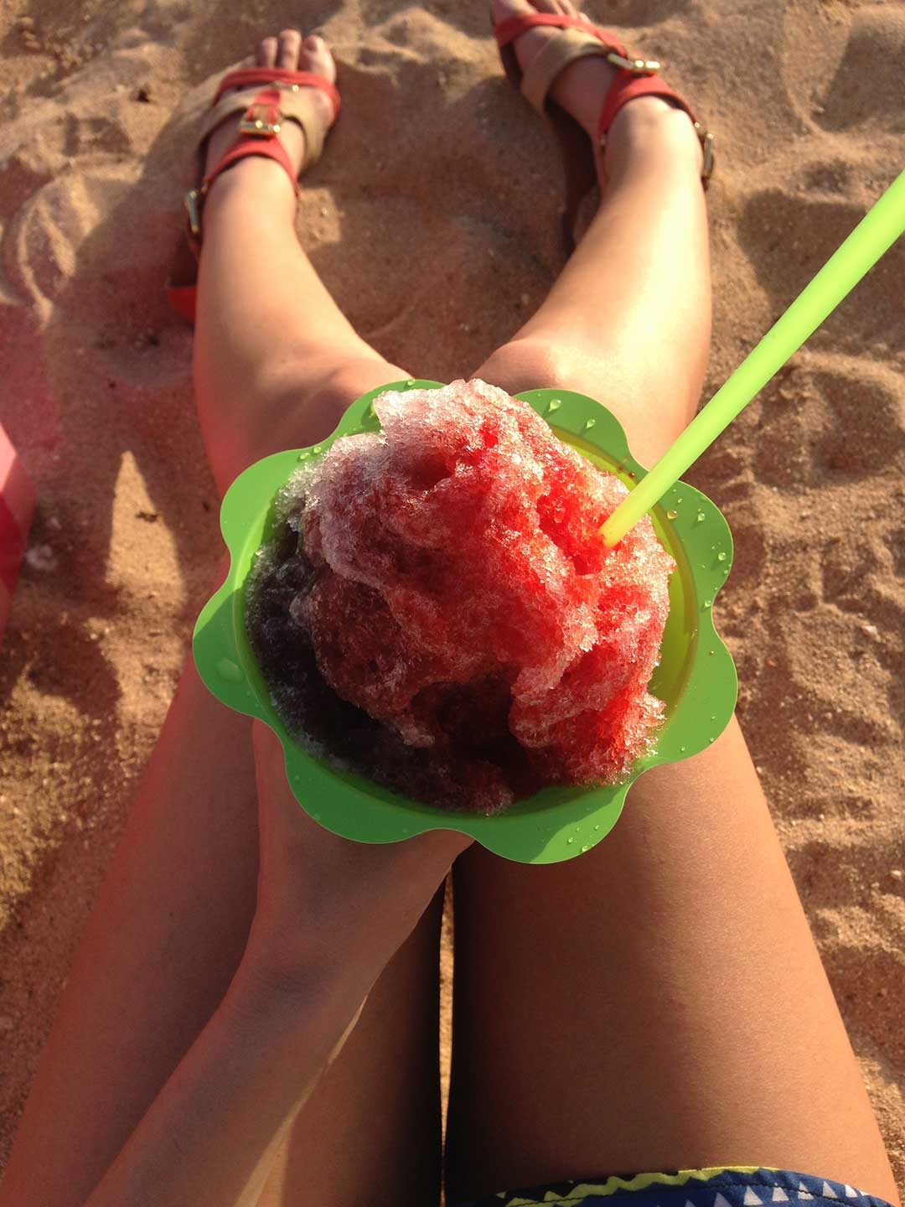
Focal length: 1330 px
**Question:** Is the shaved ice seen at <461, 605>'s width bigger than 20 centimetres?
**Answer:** Nope.

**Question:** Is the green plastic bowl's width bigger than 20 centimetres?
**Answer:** Nope.

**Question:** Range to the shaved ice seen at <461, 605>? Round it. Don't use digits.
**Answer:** Thirty-six centimetres.

